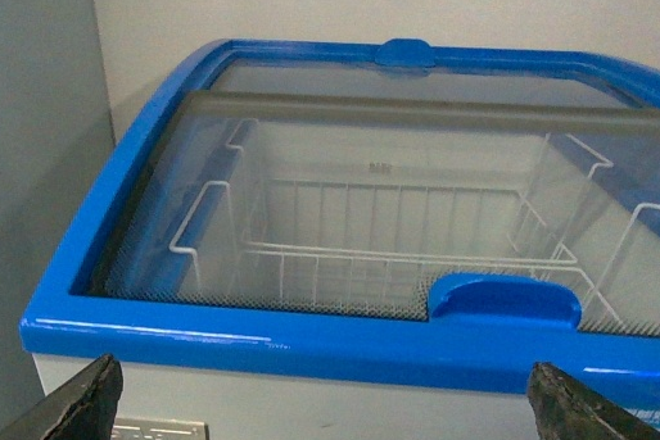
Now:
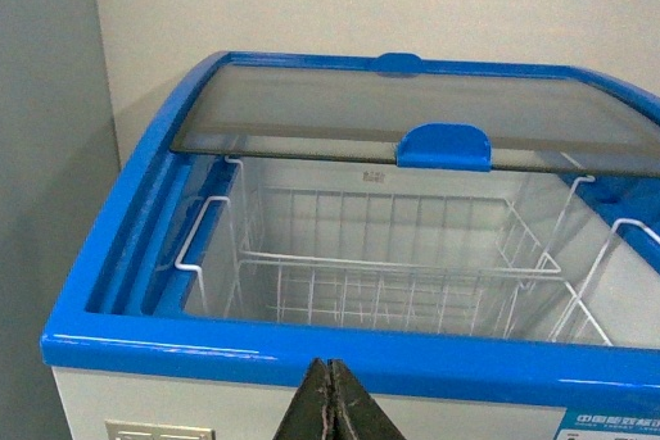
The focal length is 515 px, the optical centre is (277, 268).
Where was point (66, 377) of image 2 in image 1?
[48, 365]
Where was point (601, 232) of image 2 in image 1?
[621, 218]
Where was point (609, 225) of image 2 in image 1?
[629, 210]
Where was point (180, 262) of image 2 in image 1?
[174, 244]
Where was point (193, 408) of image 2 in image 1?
[186, 400]
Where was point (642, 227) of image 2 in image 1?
out of view
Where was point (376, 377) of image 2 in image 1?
[385, 364]
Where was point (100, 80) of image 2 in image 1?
[99, 72]
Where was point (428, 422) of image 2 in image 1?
[441, 415]
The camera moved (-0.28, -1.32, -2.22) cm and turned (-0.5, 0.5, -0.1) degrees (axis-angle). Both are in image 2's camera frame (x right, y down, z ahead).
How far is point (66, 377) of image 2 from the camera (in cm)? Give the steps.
Match in image 1: (48, 365)
Lens distortion: small
With the camera's turn undone = (48, 365) rotated by (0.5, -0.5, 0.1) degrees = (43, 360)
Shift in x = 43 - 66 = -23 px
Pixels from centre = 43 - 277 = -234 px
Depth = (focal length * move right - pixels from centre * move ahead) / shift = (515 * (-0.28) - (-234) * (-2.22)) / (-23) = (-144.2 - 519.48) / (-23) = -663.68 / (-23) = 28.9 cm
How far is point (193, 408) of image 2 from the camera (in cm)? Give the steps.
Match in image 1: (186, 400)
Lens distortion: small
With the camera's turn undone = (186, 400) rotated by (0.5, -0.5, 0.1) degrees = (181, 395)
Shift in y = 395 - 408 = -13 px
Pixels from centre = 395 - 268 = 127 px
Depth = (focal length * move down - pixels from centre * move ahead) / shift = (515 * (-1.32) - 127 * (-2.22)) / (-13) = (-679.8 - (-281.94)) / (-13) = -397.86 / (-13) = 30.6 cm
